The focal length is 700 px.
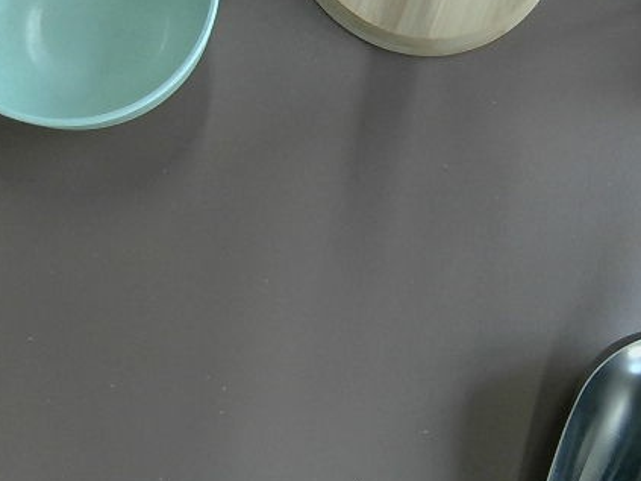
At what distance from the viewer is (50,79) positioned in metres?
0.354

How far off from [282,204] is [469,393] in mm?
139

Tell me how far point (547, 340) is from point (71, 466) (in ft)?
0.826

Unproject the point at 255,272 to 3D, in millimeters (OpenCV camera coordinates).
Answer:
(-34, 17, 361)

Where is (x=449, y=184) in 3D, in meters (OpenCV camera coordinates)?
(0.068, -0.030, 0.373)

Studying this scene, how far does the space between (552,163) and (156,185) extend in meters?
0.210

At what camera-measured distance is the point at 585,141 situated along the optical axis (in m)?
0.381

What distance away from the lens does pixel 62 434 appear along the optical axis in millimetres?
345

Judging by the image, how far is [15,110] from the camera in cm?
31.3

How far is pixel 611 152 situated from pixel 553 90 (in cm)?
4.6

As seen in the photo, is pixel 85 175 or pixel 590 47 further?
pixel 590 47

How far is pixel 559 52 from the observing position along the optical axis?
0.386 meters

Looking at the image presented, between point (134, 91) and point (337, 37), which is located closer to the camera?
point (134, 91)

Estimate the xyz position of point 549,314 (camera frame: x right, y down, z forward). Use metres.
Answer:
(0.121, 0.039, 0.368)

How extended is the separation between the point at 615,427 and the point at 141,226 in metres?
0.259

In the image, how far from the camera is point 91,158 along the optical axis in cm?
36.3

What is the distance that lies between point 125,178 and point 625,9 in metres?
0.286

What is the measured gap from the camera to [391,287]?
36.5 cm

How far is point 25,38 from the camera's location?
35.6cm

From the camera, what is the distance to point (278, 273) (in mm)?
362
